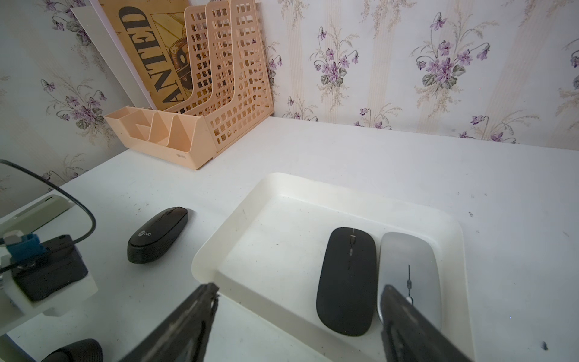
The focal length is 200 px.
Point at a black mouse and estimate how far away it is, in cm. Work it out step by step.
Position in the image: (348, 277)
Opposite edges: (319, 278), (376, 285)
Size in pixels = √((376 − 319)² + (285 − 278)²) = 57 px
Physical size ≈ 6.0 cm
Depth = focal length × physical size / size in pixels = 200 × 6.0 / 57 = 21.1 cm
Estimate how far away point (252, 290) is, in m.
0.24
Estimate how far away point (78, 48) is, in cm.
51.1
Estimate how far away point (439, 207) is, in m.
0.30
